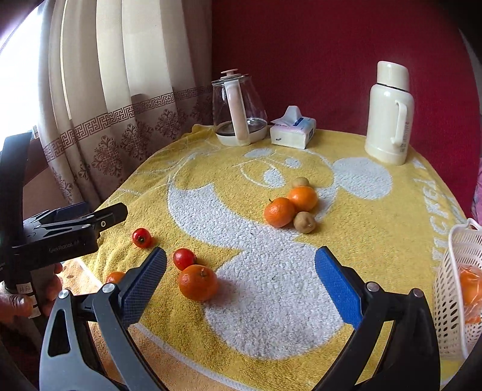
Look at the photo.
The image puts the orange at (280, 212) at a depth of 8.6 inches.
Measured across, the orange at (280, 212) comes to 1.4 inches.
